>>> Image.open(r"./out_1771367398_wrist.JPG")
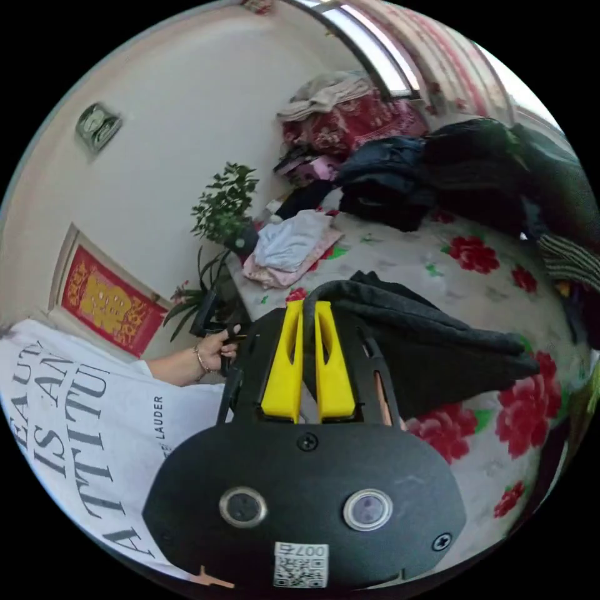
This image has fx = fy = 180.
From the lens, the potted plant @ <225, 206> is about 31 inches away.
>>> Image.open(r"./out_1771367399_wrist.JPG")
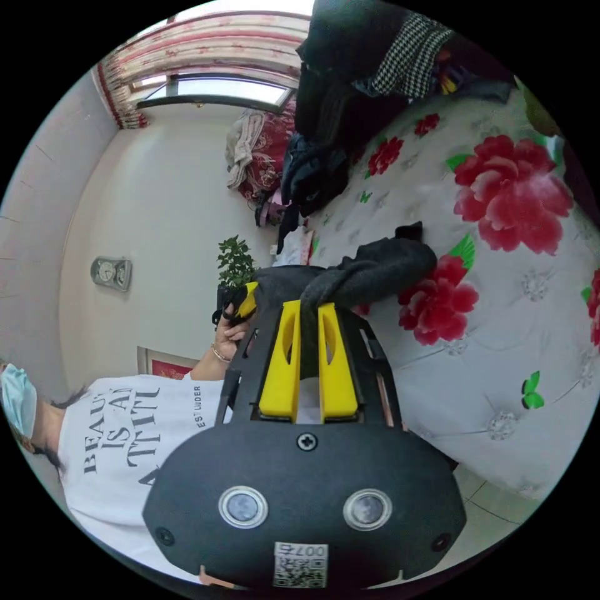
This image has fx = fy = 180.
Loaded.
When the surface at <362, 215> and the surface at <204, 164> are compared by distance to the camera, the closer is the surface at <362, 215>.
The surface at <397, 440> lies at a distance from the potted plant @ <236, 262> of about 49 inches.
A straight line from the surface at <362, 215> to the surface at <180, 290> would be 63 inches long.
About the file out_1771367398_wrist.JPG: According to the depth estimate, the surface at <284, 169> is 40 inches from the camera.
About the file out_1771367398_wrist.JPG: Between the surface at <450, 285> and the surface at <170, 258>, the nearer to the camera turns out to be the surface at <450, 285>.
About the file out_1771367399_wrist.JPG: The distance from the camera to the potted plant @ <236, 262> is 45 inches.
